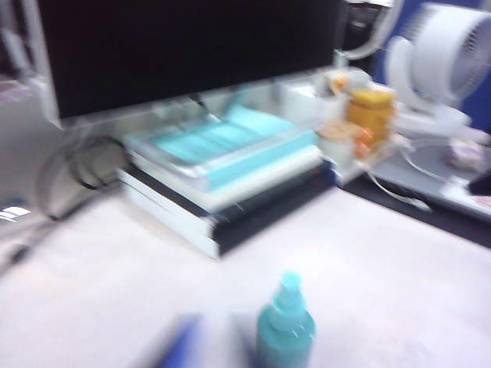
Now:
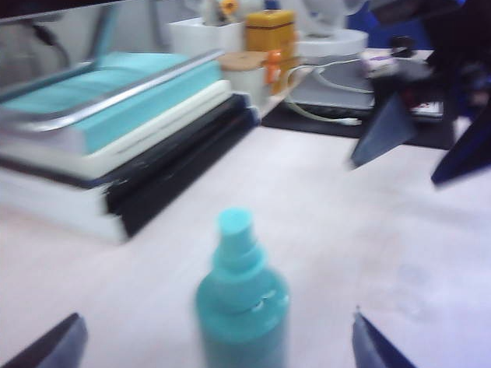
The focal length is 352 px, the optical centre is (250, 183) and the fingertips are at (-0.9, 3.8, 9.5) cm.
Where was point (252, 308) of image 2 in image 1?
[289, 334]
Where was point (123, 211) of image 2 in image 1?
[222, 241]
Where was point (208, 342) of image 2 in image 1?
[261, 343]
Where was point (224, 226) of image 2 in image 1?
[283, 280]
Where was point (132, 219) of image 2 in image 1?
[225, 246]
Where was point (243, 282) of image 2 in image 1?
[286, 317]
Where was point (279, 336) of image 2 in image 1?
[304, 356]
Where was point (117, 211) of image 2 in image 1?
[218, 240]
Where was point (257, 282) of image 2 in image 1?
[294, 320]
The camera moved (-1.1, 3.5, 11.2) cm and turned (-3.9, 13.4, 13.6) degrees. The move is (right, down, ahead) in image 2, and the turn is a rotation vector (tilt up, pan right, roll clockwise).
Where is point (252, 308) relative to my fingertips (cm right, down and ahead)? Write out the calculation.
Match in image 1: (289, 334)
Lens distortion: small, but the point shifts too little to triangulate reliably
Estimated depth ~ 15.9 cm
Right of the camera = (x - centre x) * depth / focal length = (252 - 250) * 15.9 / 352 = 0.1 cm
Down from the camera = (y - centre y) * depth / focal length = (308 - 183) * 15.9 / 352 = 5.6 cm
Offset = (right, down, depth) - fingertips = (0.1, 5.6, 15.9) - (-0.9, 3.8, 9.5) = (1.0, 1.8, 6.4) cm
Between the fingers? no
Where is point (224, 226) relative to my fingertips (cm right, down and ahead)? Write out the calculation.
Match in image 1: (283, 280)
Lens distortion: small
Without the rotation = (283, 280) rotated by (3.9, -13.4, -13.6) degrees = (220, 254)
Parallax in y = 254 - 226 = 28 px
Pixels from centre = 254 - 183 = 71 px
Depth = (focal length * move down - pixels from centre * move ahead) / parallax = (352 * 3.5 - 71 * 11.2) / 28 = (1232 - 795.2) / 28 = 436.8 / 28 = 15.6 cm
Right of the camera = (x - centre x) * depth / focal length = (224 - 250) * 15.6 / 352 = -1.2 cm
Down from the camera = (y - centre y) * depth / focal length = (226 - 183) * 15.6 / 352 = 1.9 cm
Offset = (right, down, depth) - fingertips = (-1.2, 1.9, 15.6) - (-0.9, 3.8, 9.5) = (-0.3, -1.9, 6.1) cm
Between the fingers? no
